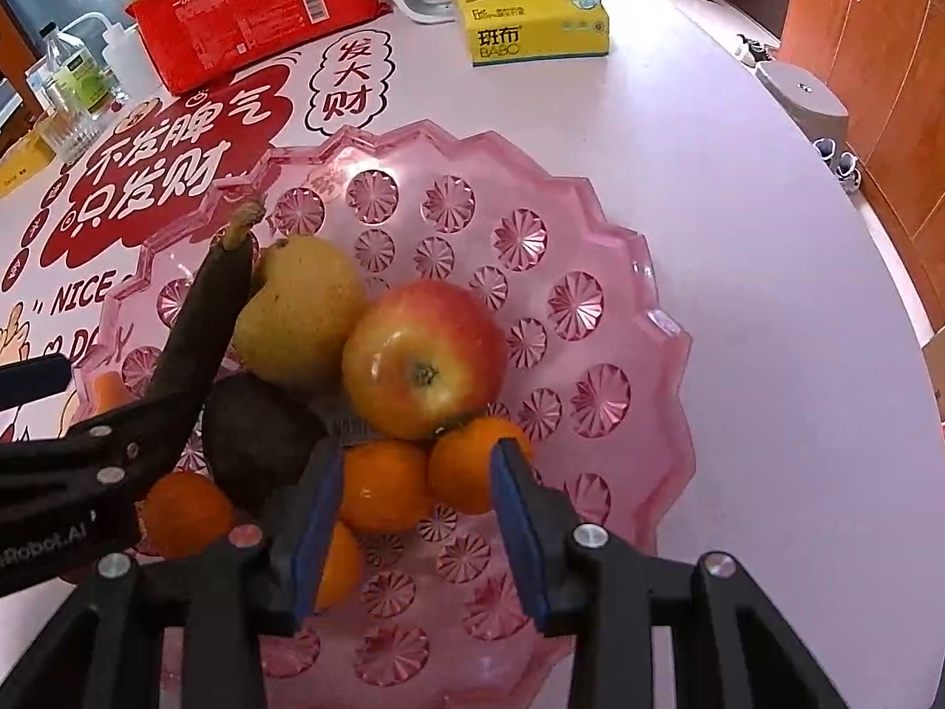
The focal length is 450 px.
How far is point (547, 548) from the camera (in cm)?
7.6
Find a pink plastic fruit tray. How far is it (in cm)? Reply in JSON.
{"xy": [600, 297], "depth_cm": 17.3}
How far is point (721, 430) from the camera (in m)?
0.183
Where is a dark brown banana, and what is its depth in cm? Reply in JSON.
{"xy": [200, 326], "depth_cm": 17.1}
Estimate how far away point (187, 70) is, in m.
0.436
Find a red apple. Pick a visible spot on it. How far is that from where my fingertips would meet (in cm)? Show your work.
Where the fingertips would meet: pixel (419, 456), depth: about 12.9 cm
Red apple: pixel (422, 363), depth: about 16.5 cm
Ahead = object depth - fingertip depth = 16.5 - 12.9 = 3.6 cm
Right of the fingertips: about 0.1 cm
Down from the fingertips: about -2.5 cm
Total distance = sqrt(ahead^2 + right^2 + down^2) = sqrt(3.6^2 + 0.1^2 + (-2.5)^2) = 4.4 cm
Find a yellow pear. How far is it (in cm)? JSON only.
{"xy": [296, 311], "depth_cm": 18.0}
